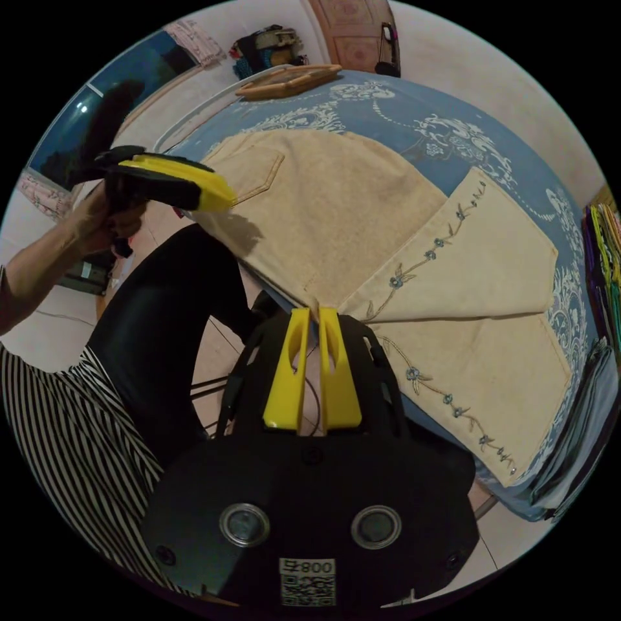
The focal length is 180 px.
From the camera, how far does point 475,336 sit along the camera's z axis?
0.17 metres

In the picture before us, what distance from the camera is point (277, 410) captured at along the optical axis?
6.3 cm

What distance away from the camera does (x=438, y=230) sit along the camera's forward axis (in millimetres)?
199

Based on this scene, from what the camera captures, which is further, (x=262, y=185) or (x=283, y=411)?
(x=262, y=185)

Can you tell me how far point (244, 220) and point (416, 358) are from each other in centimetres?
30.9

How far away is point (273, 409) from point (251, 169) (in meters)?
0.38

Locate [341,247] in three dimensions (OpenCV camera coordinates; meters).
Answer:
(0.038, -0.090, 0.221)

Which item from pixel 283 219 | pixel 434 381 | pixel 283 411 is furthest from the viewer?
pixel 283 219

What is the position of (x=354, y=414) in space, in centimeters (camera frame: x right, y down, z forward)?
(1.6, 3.7, 6.3)

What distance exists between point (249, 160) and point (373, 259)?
12.42 inches

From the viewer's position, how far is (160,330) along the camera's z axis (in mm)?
226

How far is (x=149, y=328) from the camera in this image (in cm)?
20.9

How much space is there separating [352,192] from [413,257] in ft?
0.42

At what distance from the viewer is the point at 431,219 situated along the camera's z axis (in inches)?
7.94

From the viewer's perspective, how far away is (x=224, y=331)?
0.95 m

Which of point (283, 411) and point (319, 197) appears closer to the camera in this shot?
point (283, 411)

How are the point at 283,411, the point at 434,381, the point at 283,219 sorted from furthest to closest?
the point at 283,219 > the point at 434,381 > the point at 283,411

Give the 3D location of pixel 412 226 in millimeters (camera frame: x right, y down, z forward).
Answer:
(136, -123, 207)

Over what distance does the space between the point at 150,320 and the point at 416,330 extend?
368mm

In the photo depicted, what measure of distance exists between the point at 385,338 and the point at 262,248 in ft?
0.66

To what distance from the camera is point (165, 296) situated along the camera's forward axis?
0.24m

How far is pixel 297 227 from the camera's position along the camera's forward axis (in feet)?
0.78
